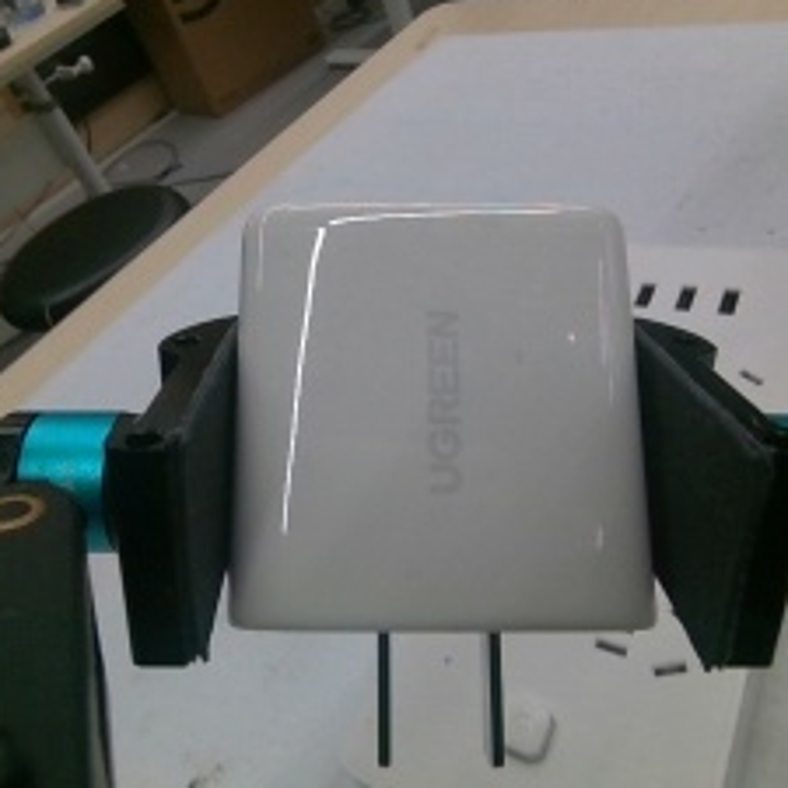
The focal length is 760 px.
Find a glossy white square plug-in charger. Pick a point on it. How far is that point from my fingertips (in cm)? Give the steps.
Where the fingertips would meet: at (429, 380), depth ≈ 11.2 cm
Glossy white square plug-in charger: at (439, 471), depth ≈ 7.7 cm
Forward = object depth - fingertip depth = 7.7 - 11.2 = -3.5 cm
Right of the fingertips ≈ -0.2 cm
Down from the fingertips ≈ 0.9 cm
Total distance = √(forward² + right² + down²) = √((-3.5)² + (-0.2)² + 0.9²) = 3.6 cm
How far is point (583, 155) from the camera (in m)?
0.41
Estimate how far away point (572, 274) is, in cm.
8.2
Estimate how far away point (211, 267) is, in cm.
45.3
